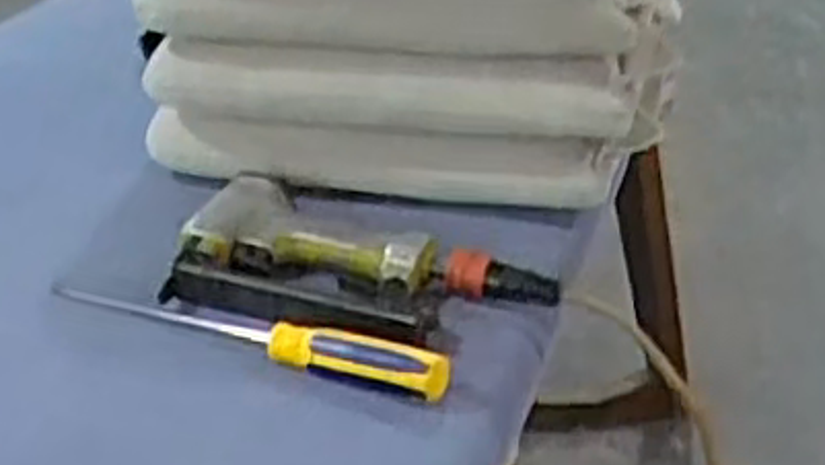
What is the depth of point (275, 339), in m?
0.745
